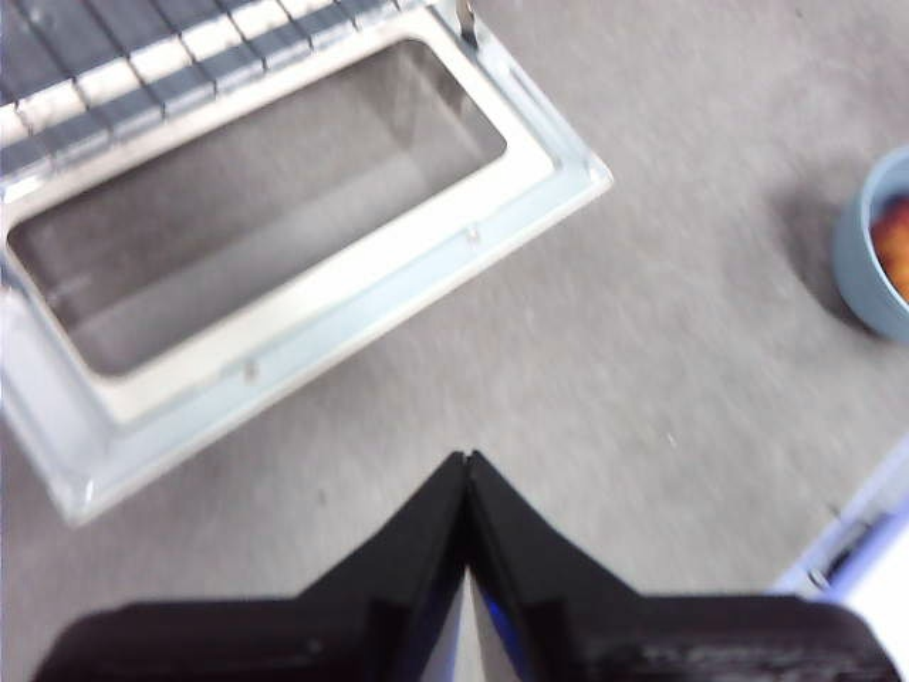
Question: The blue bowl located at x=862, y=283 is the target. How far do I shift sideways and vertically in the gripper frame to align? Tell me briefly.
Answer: Go 217 mm to the right and 24 mm down.

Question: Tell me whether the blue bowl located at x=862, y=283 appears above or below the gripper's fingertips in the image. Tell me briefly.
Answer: The blue bowl located at x=862, y=283 appears above the gripper's fingertips in the image.

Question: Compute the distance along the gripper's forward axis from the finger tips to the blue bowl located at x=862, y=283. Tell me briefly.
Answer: Estimated 240 mm.

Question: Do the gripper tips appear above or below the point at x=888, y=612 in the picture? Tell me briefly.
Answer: The gripper tips appear above the point at x=888, y=612 in the picture.

